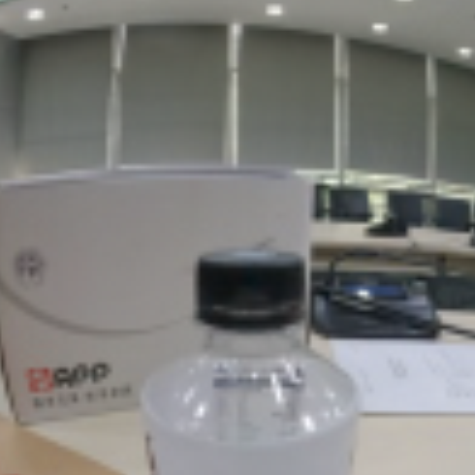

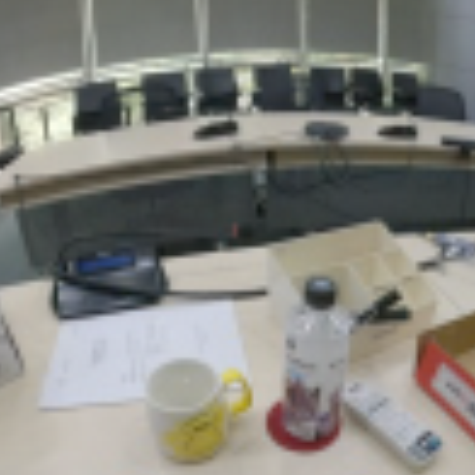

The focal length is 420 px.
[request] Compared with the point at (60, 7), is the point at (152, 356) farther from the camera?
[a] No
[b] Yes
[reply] a
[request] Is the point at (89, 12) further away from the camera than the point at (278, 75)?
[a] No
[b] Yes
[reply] a
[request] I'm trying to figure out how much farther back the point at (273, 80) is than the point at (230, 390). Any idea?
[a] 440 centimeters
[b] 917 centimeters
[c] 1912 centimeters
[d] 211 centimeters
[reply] a
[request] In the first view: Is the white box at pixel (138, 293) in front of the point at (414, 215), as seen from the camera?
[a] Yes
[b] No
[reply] a
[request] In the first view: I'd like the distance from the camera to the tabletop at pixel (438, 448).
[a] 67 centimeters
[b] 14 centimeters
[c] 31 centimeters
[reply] c
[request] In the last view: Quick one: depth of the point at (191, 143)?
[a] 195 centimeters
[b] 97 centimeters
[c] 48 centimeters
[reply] a
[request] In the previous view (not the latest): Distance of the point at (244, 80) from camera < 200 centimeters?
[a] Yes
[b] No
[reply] b
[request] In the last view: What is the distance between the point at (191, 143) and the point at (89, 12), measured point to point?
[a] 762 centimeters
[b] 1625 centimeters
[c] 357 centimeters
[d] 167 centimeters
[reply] c
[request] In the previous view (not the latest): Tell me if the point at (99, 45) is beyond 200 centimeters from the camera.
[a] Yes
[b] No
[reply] a
